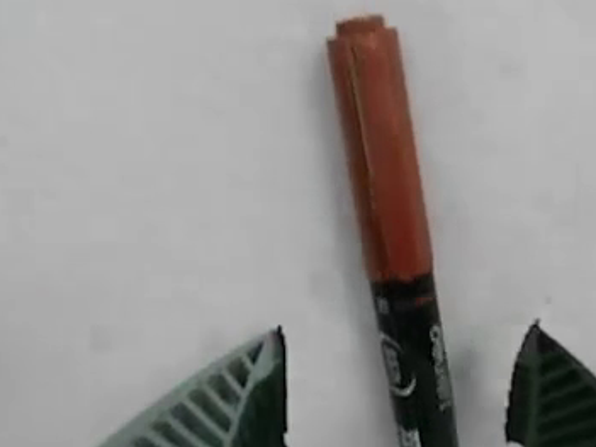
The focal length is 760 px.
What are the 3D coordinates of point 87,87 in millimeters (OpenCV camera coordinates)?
(-38, -24, 139)

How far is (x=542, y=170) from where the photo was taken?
0.13 meters

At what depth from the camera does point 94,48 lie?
138 millimetres

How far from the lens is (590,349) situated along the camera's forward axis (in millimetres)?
139

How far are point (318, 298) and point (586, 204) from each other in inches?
2.00

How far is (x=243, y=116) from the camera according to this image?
137mm

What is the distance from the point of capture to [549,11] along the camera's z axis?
0.13 metres

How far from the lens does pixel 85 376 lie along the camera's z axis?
0.499 ft

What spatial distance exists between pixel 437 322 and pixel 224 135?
0.05 meters

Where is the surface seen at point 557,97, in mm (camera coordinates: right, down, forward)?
(44, -21, 129)

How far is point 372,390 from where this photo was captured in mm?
146

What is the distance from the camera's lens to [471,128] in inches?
5.20

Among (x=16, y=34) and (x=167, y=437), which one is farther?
(x=16, y=34)

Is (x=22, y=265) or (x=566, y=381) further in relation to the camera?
(x=22, y=265)

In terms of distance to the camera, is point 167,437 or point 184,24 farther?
point 184,24

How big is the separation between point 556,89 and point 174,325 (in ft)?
0.27

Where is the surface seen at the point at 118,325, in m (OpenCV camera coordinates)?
(-0.034, 0.019, 0.149)

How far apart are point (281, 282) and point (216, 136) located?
0.096 feet

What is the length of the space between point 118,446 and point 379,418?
0.198 ft

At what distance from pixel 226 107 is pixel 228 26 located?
0.01 metres

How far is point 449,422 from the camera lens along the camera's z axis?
14.1 cm
